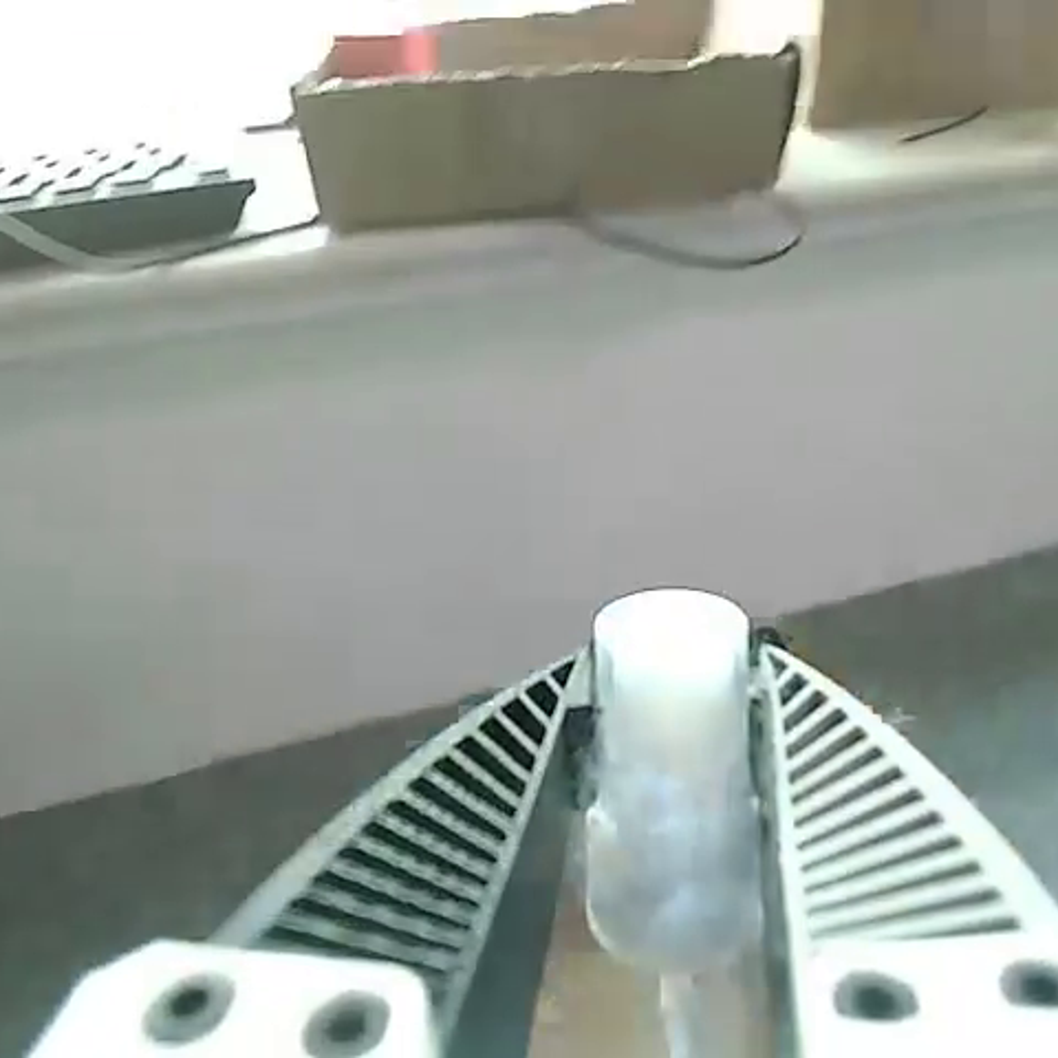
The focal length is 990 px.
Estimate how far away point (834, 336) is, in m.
0.505
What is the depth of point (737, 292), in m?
0.474
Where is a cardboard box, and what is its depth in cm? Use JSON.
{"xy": [587, 109], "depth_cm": 35.9}
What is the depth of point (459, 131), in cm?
35.9
